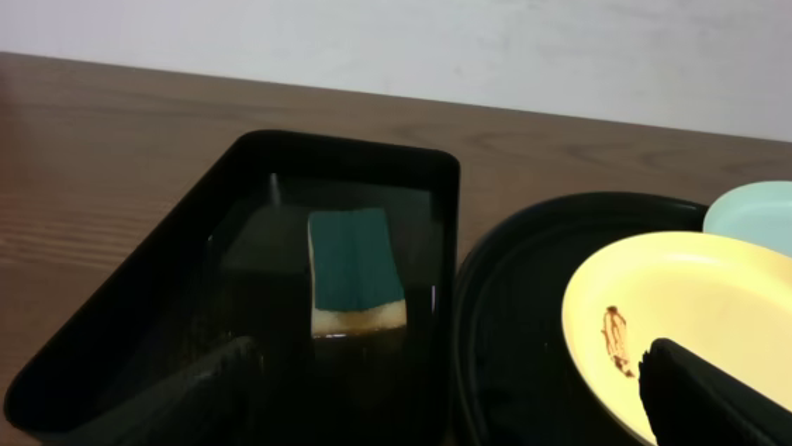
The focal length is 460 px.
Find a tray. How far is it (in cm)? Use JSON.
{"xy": [529, 411], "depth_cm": 25.1}
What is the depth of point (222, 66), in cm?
57.9
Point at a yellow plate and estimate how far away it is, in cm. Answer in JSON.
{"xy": [695, 287], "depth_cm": 32.3}
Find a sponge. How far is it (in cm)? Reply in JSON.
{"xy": [358, 287], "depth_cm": 27.5}
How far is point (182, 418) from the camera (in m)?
0.068
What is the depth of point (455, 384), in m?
0.253
